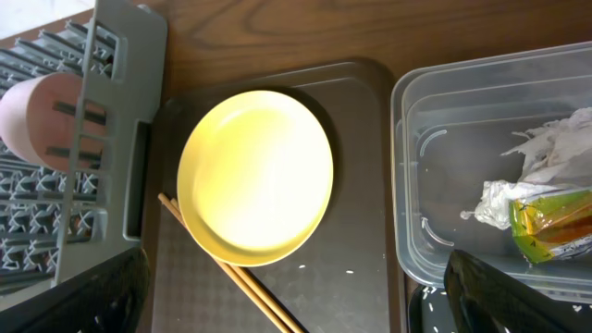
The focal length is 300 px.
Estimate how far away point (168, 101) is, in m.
0.391
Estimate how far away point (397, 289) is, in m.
0.261
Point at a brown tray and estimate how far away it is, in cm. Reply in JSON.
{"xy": [336, 301], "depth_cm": 28.0}
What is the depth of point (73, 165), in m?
0.301
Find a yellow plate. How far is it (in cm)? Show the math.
Location: (255, 176)
Edges: (255, 91), (255, 265)
Apparent span = 265 − 91 = 174 px
Real span ≈ 18.6 cm
Distance from the camera = focal length × real span ÷ apparent span = 300 × 18.6 ÷ 174 = 32.1 cm
